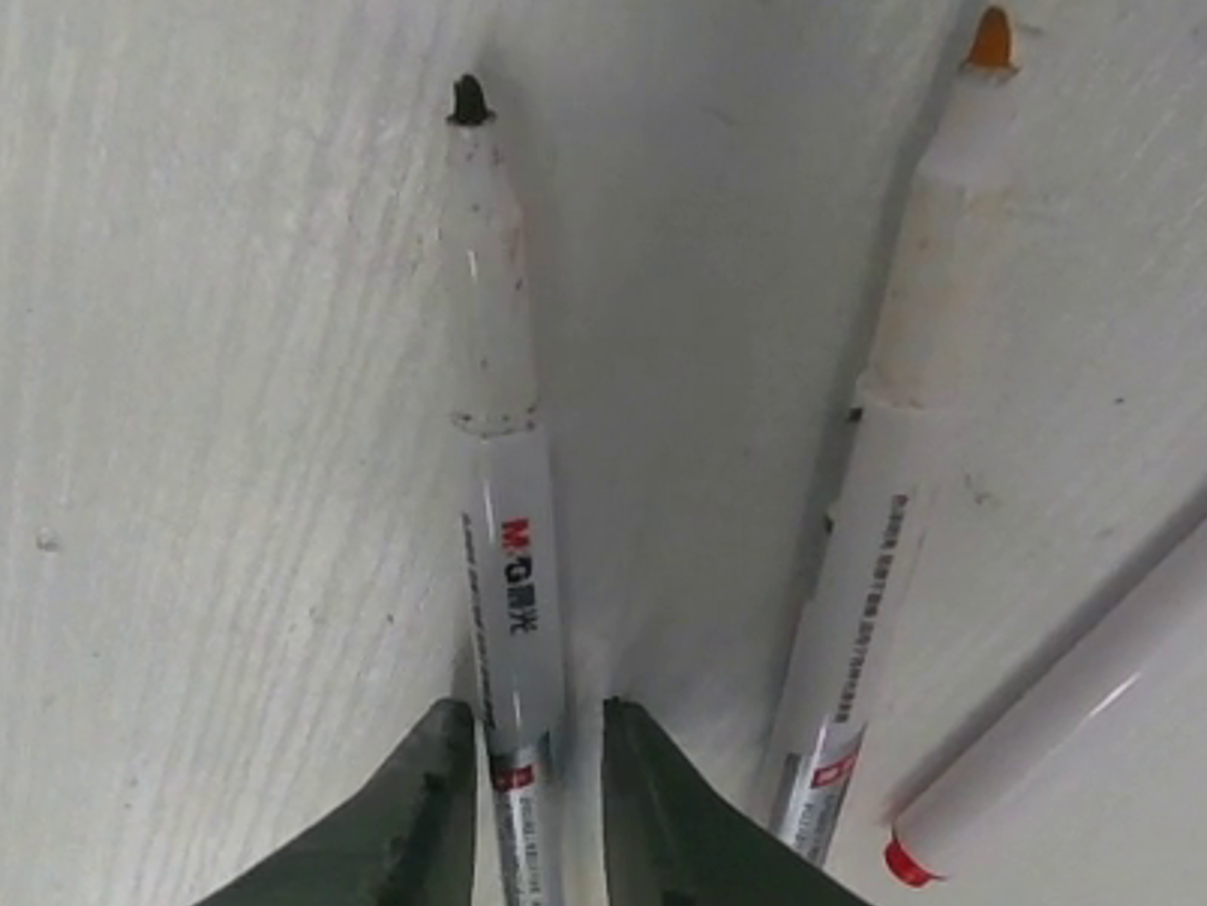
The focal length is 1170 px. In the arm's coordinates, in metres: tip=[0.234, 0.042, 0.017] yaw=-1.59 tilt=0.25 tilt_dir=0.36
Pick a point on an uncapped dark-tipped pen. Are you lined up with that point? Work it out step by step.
Uncapped dark-tipped pen: pixel (499, 457)
Spot straight below the gripper: (542, 722)
Error right in the picture ≈ -0.004 m
Error up in the picture ≈ 0.041 m
Picture right, in the arm's axes = (cos(yaw), sin(yaw)) = (cos(-1.59), sin(-1.59)) = (-0.019, -1.000)
Picture up, in the arm's axes = (-sin(yaw), cos(yaw)) = (1.000, -0.019)
Move = error right × picture right + error up × picture up = -0.004 × (-0.019, -1.000) + 0.041 × (1.000, -0.019) = (0.041, 0.003) m
New position = tip + move = (0.234, 0.042) + (0.041, 0.003) = (0.275, 0.045) m
Distance to move = √(0.041² + 0.003²) = 0.041 m
Lined up (within 0.02 m)? 0.041 ≥ 0.02, so no
